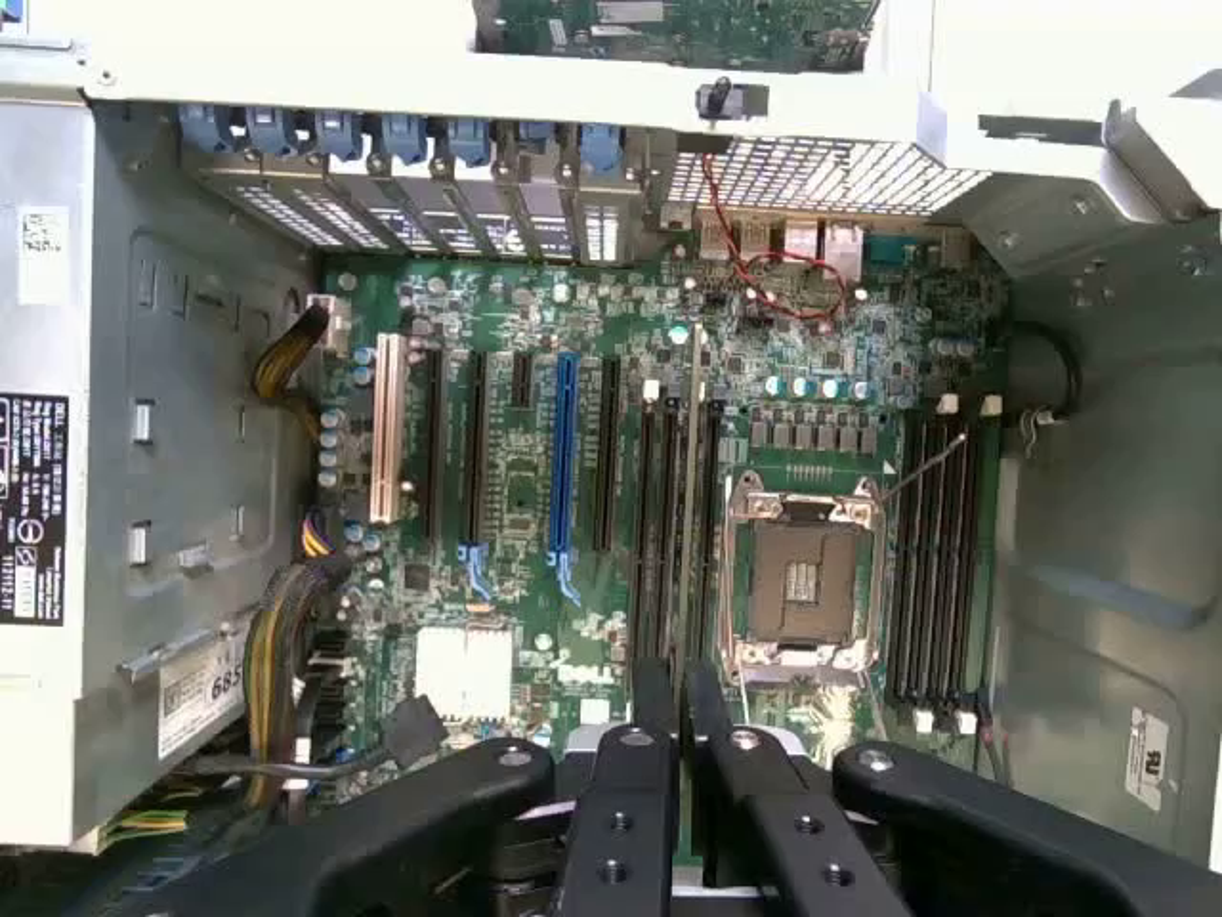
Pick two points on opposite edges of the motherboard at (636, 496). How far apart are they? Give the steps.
Real size ~ 31.7 cm
Edge pixels: (317, 492), (989, 501)
Size in the image = sqrt((989 - 317)**2 + (501 - 492)**2) = 672 px
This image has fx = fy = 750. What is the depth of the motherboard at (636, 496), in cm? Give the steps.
Depth = focal length * real size / size in the image = 750 * 31.7 / 672 = 35.4 cm
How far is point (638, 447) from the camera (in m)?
0.352
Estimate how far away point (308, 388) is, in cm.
34.2
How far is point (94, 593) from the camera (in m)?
0.214
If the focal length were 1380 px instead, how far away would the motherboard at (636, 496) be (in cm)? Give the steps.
Depth = focal length * real size / size in the image = 1380 * 31.7 / 672 = 65.1 cm
